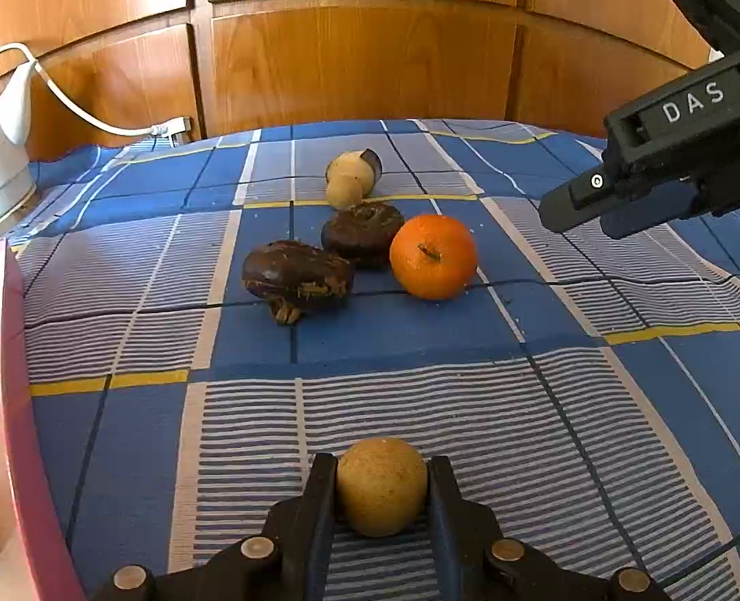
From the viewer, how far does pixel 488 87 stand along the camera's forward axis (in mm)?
484

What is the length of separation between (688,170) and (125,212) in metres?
0.34

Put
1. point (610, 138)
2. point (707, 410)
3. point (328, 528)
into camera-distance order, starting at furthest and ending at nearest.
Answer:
point (707, 410), point (610, 138), point (328, 528)

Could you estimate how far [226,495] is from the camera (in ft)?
0.36

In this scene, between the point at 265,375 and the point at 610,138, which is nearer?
the point at 610,138

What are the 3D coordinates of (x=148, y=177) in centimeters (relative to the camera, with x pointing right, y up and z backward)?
(-19.9, 11.7, -33.4)

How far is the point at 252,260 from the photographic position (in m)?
0.17

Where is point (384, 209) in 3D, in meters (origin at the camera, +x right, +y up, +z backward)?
(0.007, 0.049, -0.224)

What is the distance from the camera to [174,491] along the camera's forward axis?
11.1 centimetres

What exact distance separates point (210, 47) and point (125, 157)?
0.516 ft

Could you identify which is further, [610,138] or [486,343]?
[486,343]

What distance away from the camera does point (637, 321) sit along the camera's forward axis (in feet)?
0.62

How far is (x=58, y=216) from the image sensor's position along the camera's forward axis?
0.29 metres

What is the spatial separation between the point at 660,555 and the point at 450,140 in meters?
0.40

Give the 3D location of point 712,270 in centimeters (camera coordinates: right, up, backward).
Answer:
(26.1, 3.4, -24.3)

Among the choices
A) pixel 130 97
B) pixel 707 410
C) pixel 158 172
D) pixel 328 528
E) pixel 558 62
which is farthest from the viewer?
pixel 558 62

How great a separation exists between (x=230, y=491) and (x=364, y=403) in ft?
0.18

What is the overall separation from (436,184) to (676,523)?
0.892 feet

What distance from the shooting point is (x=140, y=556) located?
0.299 feet

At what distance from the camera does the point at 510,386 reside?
151 mm

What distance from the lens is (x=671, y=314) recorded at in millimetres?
193

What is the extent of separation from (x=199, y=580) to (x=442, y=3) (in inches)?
21.73
